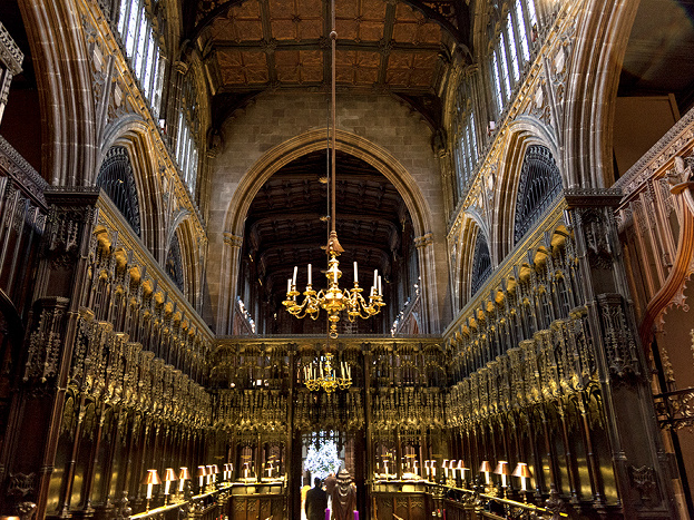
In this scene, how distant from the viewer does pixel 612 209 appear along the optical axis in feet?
30.8

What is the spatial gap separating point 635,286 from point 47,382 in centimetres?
936

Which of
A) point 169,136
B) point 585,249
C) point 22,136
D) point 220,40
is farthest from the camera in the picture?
point 220,40

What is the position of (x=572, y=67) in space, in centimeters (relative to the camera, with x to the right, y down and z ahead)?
(415, -355, 1019)

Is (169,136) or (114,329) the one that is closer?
(114,329)

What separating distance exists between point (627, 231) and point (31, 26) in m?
10.7

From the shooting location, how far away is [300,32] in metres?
19.7

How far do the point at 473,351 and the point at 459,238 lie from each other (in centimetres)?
453

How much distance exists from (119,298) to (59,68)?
433 centimetres

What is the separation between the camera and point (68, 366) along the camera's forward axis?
838cm

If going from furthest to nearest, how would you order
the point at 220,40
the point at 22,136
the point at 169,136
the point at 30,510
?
1. the point at 220,40
2. the point at 169,136
3. the point at 22,136
4. the point at 30,510

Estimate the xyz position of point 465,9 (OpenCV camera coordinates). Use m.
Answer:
(3.81, -8.08, 17.79)

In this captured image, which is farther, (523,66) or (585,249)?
(523,66)

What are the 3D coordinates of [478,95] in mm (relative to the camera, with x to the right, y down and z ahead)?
(3982, -4998, 16725)

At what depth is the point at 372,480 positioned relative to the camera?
17.3 meters

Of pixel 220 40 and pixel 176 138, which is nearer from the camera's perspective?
pixel 176 138

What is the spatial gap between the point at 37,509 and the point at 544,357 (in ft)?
28.4

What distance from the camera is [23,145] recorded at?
11446mm

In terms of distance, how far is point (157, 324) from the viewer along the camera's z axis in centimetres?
1298

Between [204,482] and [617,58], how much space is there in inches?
613

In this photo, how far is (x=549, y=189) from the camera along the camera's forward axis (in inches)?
467

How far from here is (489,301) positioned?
13721mm

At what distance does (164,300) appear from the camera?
43.7ft
